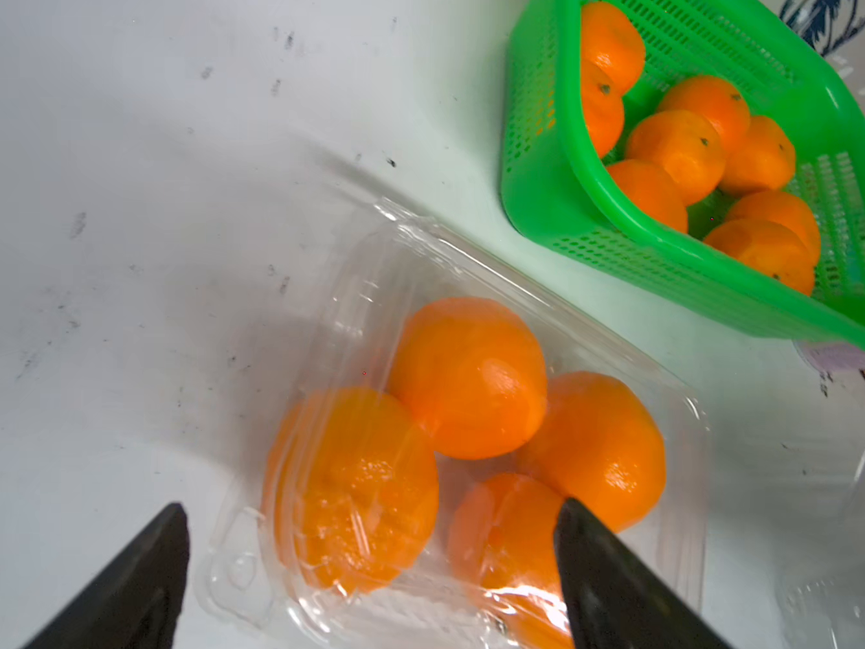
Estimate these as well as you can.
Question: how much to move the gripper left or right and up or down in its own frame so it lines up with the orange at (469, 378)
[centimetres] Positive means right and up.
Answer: 4.4, -3.7

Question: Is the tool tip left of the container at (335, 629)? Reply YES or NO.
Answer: NO.

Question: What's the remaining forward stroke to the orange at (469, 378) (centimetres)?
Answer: 8.8

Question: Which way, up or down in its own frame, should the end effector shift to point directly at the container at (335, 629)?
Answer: down

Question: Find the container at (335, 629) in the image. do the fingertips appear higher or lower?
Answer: Higher.

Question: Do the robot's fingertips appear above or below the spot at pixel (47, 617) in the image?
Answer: Above.

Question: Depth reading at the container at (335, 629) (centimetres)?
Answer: 20.0

